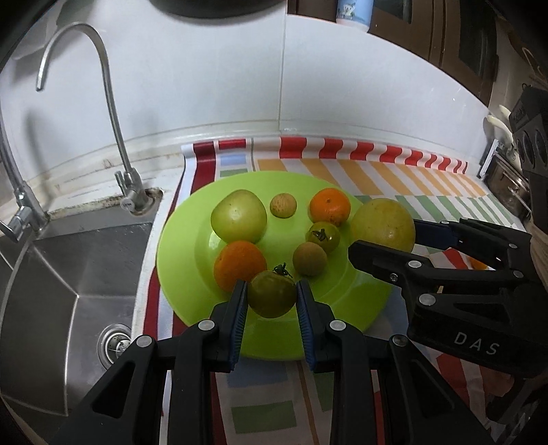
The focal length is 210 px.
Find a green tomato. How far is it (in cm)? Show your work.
Location: (272, 293)
Edges: (271, 270), (271, 318)
Apparent size = 318 - 270 = 48 px
True size: about 2.7 cm
Depth = focal length * true size / apparent size = 210 * 2.7 / 48 = 11.8 cm
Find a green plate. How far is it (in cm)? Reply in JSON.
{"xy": [178, 259], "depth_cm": 16.6}
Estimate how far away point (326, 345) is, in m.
0.069
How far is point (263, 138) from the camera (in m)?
0.303
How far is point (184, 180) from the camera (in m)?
0.286
